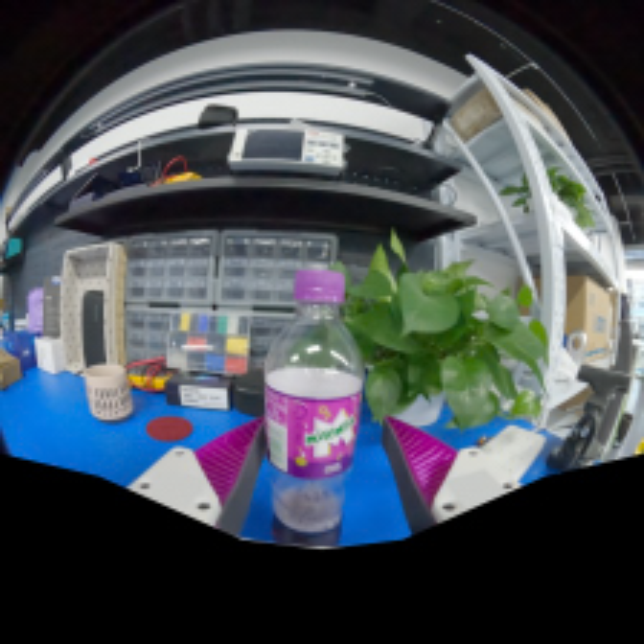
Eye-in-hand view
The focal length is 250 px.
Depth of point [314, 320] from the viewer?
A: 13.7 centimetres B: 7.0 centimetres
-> A
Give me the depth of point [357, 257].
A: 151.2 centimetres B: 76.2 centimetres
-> B
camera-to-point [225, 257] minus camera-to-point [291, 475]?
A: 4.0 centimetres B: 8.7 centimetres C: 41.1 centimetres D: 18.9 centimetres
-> C
